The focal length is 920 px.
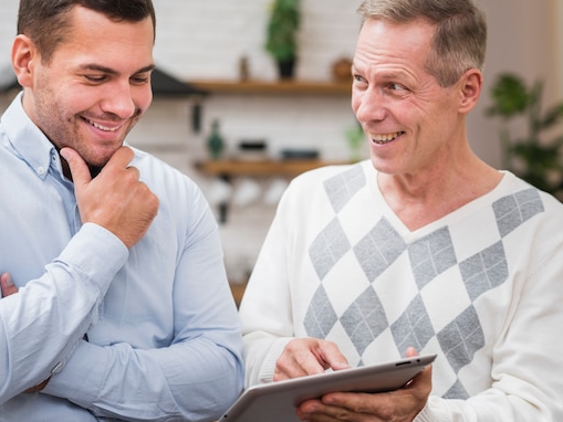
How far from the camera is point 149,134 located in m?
5.20

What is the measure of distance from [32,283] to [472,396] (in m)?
0.87

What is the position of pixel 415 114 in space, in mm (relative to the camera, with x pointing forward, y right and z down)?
(1833, 266, -193)

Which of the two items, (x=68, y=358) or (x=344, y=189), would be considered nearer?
(x=68, y=358)

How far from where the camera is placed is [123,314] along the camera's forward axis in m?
1.63

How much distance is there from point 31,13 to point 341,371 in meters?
0.80

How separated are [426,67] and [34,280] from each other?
0.87m

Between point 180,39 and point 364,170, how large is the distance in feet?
11.1

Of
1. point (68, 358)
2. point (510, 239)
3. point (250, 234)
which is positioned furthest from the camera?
point (250, 234)

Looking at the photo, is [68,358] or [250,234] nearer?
[68,358]

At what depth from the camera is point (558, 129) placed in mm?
5140

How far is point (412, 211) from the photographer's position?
1.94 metres

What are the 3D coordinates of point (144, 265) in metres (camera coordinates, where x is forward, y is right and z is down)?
(1.67, -0.25, 0.10)

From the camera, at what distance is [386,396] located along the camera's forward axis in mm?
1565

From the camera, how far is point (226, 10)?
528 cm

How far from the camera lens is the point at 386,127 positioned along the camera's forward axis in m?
1.84

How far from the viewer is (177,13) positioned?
17.1 feet

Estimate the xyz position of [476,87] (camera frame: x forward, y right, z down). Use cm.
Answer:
(190, 40, -25)

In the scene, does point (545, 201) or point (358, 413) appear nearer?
point (358, 413)

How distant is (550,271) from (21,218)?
0.98 m

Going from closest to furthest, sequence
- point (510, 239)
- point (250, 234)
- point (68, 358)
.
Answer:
1. point (68, 358)
2. point (510, 239)
3. point (250, 234)

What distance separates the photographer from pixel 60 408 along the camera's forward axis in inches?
60.0

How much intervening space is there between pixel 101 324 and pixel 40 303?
0.68ft
